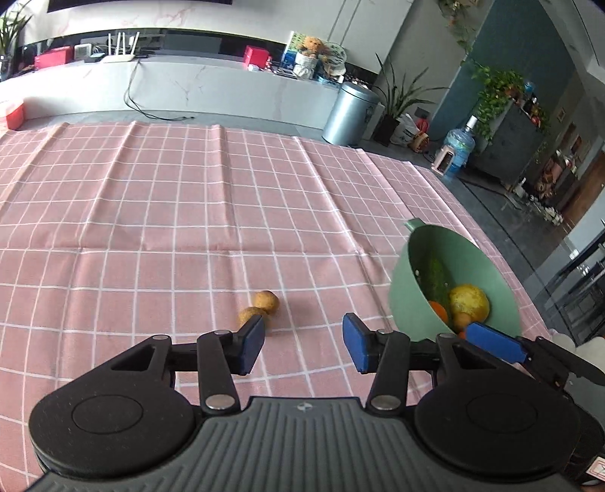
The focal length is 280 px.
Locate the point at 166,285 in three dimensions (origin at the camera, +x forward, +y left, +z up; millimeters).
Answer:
(257, 136, -32)

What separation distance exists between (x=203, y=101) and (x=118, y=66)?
0.59 metres

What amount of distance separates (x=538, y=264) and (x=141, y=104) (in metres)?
3.18

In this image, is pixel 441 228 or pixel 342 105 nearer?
pixel 441 228

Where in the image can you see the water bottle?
[459,146]

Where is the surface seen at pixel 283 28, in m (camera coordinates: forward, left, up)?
(1.390, 0.131, 1.448)

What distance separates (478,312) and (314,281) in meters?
0.22

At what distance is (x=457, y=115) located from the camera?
89.17 inches

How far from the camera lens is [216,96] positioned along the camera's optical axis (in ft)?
4.66

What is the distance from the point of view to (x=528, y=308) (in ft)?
1.52

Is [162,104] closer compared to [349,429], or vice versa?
[349,429]

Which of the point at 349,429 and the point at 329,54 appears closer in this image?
the point at 349,429

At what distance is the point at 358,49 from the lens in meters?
1.62

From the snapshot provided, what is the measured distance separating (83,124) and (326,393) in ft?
2.07

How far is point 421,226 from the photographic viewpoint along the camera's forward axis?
33.2 centimetres

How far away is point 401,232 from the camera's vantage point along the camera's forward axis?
466mm

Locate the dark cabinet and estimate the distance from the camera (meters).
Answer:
(507,146), 2.333 meters

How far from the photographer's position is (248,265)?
12.19 inches

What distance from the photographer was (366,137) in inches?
76.84
